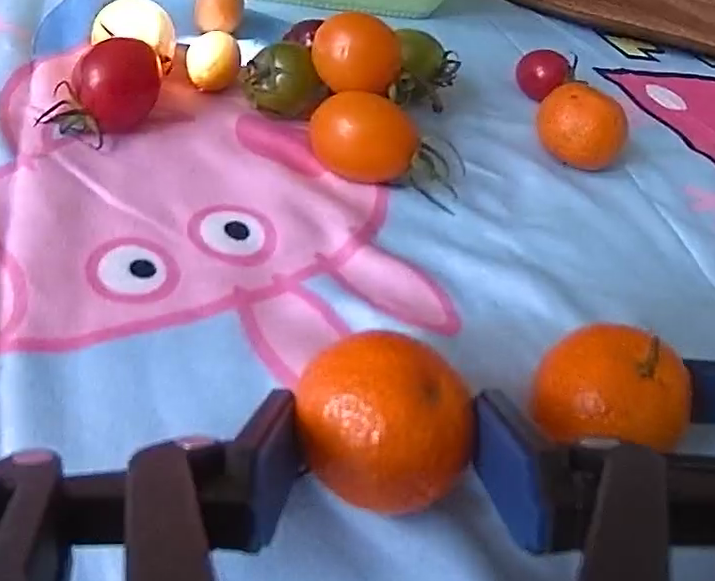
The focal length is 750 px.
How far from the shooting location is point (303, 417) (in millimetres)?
147

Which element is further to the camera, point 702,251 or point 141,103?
point 702,251

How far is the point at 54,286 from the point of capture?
18.0 cm

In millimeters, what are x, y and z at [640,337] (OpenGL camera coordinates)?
(70, -12, -177)

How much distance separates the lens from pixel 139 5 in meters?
0.247

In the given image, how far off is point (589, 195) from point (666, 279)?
1.85 inches

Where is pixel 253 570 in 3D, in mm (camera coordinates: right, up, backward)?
(-22, -58, -145)

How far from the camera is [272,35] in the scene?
1.022 ft

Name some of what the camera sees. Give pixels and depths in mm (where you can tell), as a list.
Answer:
- small red tomato (541, 71)
- tangerine (384, 421): 140 mm

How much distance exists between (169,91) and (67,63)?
0.042m

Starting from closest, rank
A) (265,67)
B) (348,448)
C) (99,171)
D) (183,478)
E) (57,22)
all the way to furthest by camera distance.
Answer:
1. (183,478)
2. (348,448)
3. (99,171)
4. (265,67)
5. (57,22)

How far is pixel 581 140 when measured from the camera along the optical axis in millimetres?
275

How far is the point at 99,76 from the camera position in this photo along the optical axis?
0.216m

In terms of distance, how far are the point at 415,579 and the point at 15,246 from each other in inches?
5.18

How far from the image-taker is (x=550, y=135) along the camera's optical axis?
0.281 metres

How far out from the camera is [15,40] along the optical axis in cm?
25.5

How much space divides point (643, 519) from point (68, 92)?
8.95 inches

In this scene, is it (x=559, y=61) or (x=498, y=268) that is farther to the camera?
(x=559, y=61)
